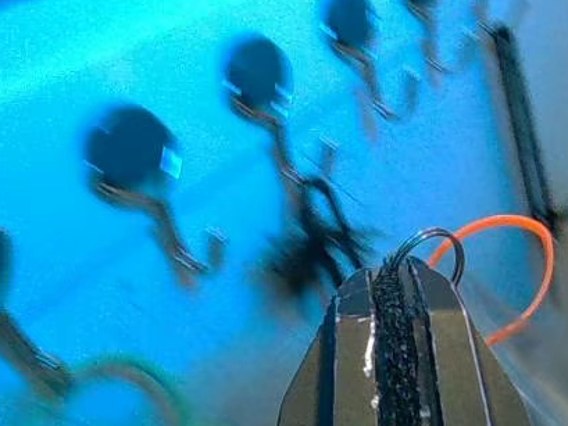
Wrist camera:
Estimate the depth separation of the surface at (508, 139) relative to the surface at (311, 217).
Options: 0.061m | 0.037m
0.061m
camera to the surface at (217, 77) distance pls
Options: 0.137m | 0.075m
0.137m
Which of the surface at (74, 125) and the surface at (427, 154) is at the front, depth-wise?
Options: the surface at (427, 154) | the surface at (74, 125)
the surface at (74, 125)
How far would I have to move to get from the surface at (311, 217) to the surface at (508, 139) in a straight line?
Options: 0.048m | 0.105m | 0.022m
0.105m
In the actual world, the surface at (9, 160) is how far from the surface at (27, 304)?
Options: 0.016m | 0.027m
0.027m
